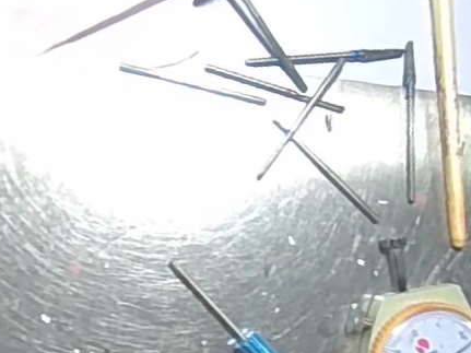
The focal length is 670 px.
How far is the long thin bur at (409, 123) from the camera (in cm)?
20.5
